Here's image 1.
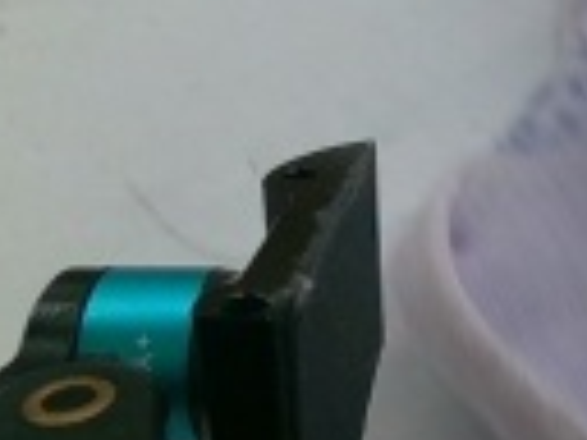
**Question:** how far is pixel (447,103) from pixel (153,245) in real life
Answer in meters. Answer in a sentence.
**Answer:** Between pixel (153,245) and pixel (447,103), the distance is 0.071 m.

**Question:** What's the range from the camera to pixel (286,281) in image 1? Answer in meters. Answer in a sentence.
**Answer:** Along the camera's viewing axis, pixel (286,281) in image 1 is 0.077 m out.

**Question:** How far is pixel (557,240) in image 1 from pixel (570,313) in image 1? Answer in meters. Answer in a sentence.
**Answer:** Taking depth into account, pixel (557,240) in image 1 and pixel (570,313) in image 1 are 0.011 m apart.

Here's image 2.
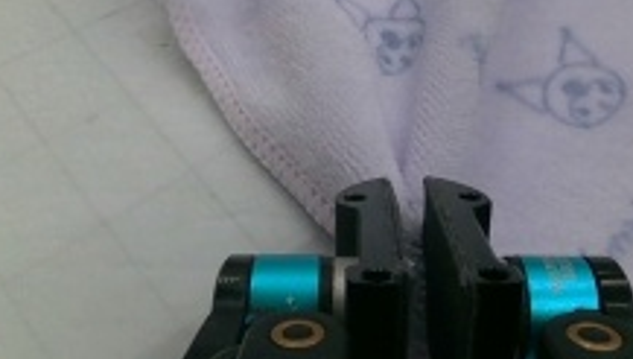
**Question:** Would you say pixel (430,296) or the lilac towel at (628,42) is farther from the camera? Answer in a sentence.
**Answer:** Ranking pixel (430,296) and the lilac towel at (628,42) by depth, the farther comes out as the lilac towel at (628,42).

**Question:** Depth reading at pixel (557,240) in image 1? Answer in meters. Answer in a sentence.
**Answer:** Pixel (557,240) in image 1 sits 0.137 m from the camera.

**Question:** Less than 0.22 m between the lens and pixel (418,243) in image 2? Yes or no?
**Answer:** yes

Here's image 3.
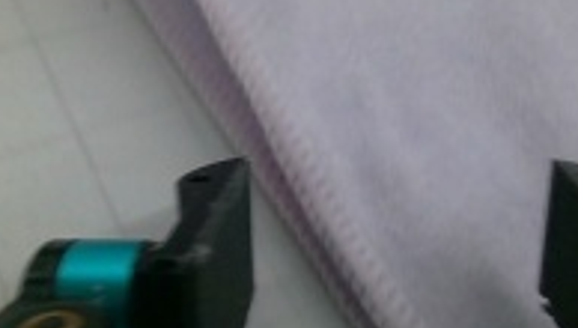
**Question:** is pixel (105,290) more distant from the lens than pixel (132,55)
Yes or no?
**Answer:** no

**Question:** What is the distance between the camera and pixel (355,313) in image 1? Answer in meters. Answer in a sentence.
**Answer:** The z-distance from the camera to pixel (355,313) in image 1 is 0.090 m.

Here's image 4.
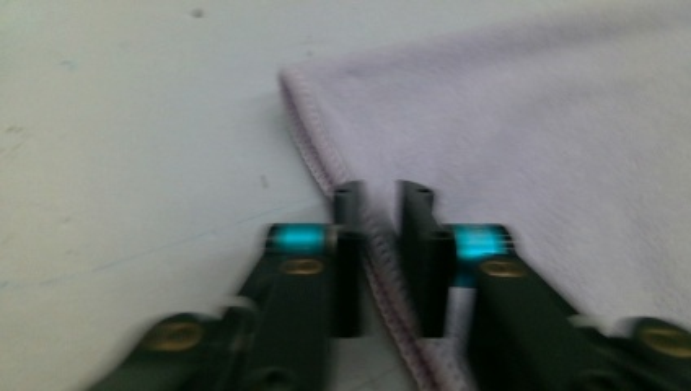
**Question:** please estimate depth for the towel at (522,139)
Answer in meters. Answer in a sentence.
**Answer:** Along the camera's viewing axis, the towel at (522,139) is 0.146 m out.

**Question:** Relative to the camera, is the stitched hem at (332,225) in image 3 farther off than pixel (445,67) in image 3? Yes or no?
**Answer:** no

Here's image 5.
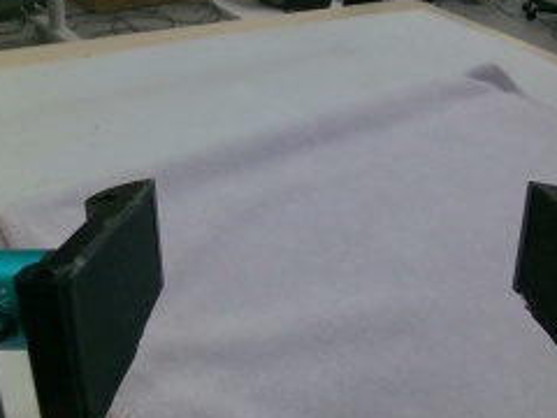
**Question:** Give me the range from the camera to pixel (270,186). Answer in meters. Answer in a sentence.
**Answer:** Pixel (270,186) appears at a camera distance of 0.257 m.

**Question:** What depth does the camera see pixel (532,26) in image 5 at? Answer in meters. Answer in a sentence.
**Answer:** The range from the camera to pixel (532,26) in image 5 is 3.004 m.

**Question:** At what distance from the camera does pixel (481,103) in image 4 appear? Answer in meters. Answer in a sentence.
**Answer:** The range from the camera to pixel (481,103) in image 4 is 0.155 m.

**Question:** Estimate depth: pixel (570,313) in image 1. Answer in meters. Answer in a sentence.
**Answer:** Pixel (570,313) in image 1 is at a depth of 0.131 m.

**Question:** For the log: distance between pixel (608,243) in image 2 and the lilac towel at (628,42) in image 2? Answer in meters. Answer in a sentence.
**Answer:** The straight-line distance between pixel (608,243) in image 2 and the lilac towel at (628,42) in image 2 is 0.068 m.

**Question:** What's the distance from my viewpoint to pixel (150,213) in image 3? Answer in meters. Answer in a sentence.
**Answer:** The camera is separated from pixel (150,213) in image 3 by 0.114 m.

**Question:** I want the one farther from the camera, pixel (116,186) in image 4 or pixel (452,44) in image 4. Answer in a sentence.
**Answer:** Between pixel (116,186) in image 4 and pixel (452,44) in image 4, the more distant from the lens is pixel (452,44) in image 4.

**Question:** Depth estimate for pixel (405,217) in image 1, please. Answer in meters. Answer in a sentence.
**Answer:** Relative to the camera, pixel (405,217) in image 1 sits at a depth of 0.200 m.

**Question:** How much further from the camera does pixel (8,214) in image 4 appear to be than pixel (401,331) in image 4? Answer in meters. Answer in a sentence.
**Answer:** The difference in camera distance, pixel (8,214) in image 4 minus pixel (401,331) in image 4, is 0.021 m.

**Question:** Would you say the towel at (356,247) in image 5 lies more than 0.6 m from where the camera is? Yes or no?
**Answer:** no

